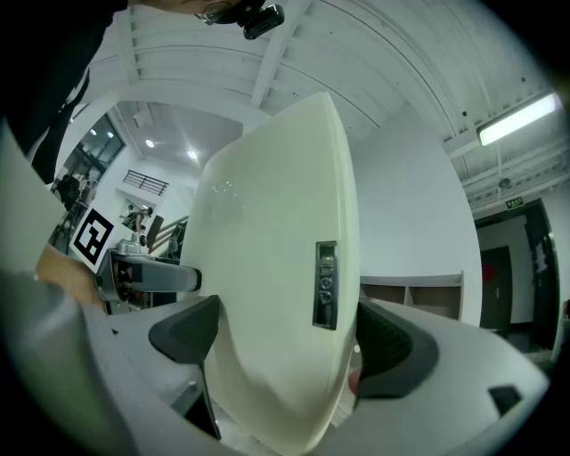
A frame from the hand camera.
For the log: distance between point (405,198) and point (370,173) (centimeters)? 51.2 centimeters
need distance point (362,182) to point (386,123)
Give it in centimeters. 73.3 centimeters
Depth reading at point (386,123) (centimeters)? 100.2 centimeters
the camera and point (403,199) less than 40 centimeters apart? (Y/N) N
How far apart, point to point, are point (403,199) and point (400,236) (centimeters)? 26.6 centimeters
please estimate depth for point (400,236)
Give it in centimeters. 73.5 centimeters
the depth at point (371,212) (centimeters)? 102.5 centimeters
